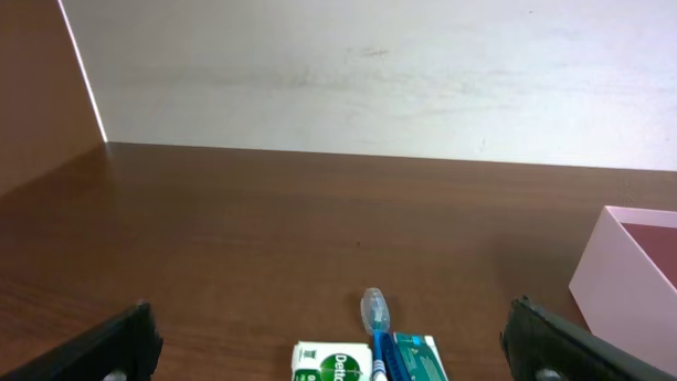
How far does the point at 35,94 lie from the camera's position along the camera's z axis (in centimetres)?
56.3

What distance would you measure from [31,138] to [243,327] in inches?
20.36

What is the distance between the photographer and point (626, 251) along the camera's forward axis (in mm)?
266

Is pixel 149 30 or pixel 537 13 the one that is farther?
pixel 149 30

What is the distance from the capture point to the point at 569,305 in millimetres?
326

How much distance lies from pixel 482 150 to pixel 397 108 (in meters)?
0.16

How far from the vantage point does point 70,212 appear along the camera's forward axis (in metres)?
0.47

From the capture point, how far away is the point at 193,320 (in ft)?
1.02

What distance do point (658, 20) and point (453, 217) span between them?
1.251ft

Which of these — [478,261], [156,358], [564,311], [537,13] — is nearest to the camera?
[156,358]

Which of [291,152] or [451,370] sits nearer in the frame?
[451,370]

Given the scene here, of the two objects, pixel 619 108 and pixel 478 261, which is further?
pixel 619 108

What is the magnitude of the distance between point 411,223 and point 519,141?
276 mm

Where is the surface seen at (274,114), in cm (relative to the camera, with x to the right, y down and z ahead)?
(-11.2, -13.3, 62.5)

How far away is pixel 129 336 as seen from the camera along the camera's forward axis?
8.1cm

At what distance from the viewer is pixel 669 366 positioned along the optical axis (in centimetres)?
21.5

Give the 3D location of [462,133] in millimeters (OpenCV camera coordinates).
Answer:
(203, -94, 592)

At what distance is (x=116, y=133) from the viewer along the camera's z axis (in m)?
0.69

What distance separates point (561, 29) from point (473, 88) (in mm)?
135

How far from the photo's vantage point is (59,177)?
0.56 m

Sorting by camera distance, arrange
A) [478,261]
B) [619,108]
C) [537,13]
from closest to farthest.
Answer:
[478,261]
[537,13]
[619,108]

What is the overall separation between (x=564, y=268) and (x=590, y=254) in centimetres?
6.4

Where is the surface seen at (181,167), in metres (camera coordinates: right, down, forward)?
(-0.262, -0.039, 0.594)
